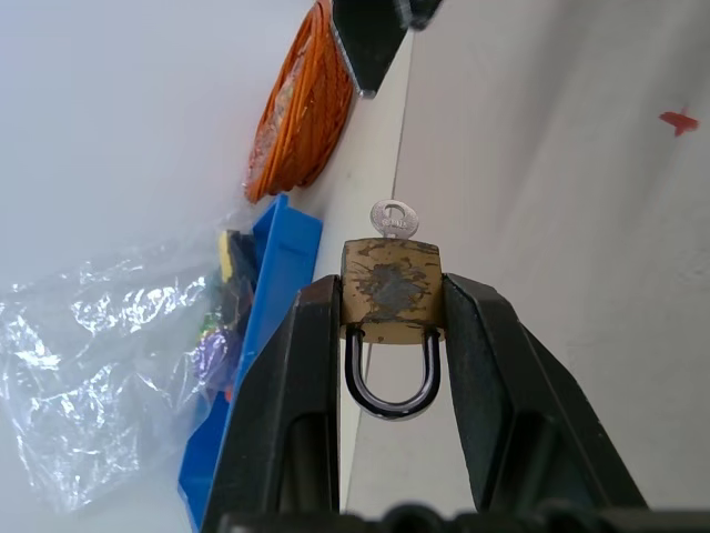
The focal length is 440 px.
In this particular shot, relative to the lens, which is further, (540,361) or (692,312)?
(692,312)

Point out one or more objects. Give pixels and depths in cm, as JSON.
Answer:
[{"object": "key", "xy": [393, 219], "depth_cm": 11.4}]

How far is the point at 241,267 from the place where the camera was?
1.728 feet

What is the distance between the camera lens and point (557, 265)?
0.183m

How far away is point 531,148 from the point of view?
0.711ft

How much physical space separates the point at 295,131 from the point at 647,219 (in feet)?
1.272

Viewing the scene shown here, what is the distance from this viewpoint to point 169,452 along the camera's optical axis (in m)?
0.482

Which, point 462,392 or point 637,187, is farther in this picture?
point 637,187

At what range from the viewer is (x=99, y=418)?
0.488 m

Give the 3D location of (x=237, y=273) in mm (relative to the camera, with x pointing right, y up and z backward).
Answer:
(-138, -5, -521)

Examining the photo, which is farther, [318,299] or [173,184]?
[173,184]

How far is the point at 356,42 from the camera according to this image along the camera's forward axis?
0.493 ft

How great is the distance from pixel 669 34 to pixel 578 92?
0.039 m

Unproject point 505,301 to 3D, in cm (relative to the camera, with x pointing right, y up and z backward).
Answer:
(2.8, -0.6, -8.0)

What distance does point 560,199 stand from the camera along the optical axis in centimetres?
19.1

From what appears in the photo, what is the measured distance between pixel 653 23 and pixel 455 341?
17.3cm

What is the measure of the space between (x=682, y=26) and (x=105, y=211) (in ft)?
2.092

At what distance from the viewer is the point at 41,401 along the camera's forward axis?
0.492 metres
